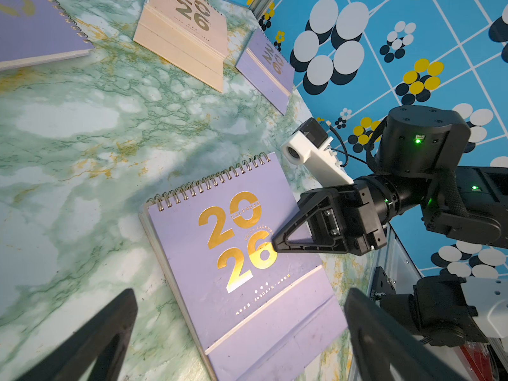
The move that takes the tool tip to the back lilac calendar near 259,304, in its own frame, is 0.024 m right, 0.121 m down and 0.080 m forward.
